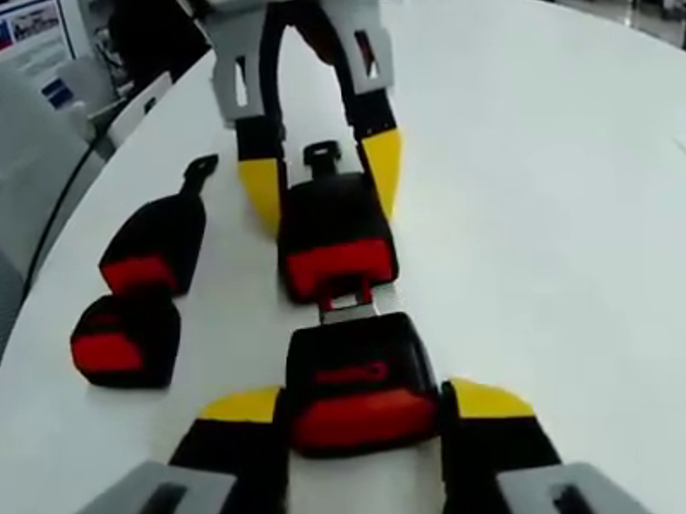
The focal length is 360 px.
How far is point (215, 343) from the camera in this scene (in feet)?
0.520

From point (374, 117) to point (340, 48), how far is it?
1.56 inches

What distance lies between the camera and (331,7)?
0.482 ft

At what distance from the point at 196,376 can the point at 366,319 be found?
82 millimetres

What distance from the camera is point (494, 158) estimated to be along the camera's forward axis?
9.08 inches

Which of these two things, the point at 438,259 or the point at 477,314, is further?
the point at 438,259

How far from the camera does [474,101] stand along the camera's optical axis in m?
0.303

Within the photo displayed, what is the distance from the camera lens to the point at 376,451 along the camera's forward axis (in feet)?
0.374

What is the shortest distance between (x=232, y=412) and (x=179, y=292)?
0.346 ft

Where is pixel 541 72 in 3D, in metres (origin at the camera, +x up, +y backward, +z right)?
(0.222, -0.353, 0.243)

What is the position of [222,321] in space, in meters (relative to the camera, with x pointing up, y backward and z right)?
(-0.032, -0.167, -0.058)

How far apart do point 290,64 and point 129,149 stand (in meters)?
0.277

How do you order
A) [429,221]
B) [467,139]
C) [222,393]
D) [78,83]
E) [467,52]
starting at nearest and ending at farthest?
[222,393] < [429,221] < [467,139] < [467,52] < [78,83]

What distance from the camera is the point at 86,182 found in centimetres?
31.0

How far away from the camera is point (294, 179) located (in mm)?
246

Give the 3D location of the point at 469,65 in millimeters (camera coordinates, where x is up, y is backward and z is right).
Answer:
(237, -387, 157)

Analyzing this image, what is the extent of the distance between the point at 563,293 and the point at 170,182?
290 mm

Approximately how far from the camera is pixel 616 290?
140mm

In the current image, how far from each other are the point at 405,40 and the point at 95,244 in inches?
21.33

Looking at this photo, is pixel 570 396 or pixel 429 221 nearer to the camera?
pixel 570 396

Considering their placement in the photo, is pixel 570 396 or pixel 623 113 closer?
pixel 570 396

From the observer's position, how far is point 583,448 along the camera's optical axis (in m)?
0.097

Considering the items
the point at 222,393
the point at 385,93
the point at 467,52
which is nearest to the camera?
the point at 222,393
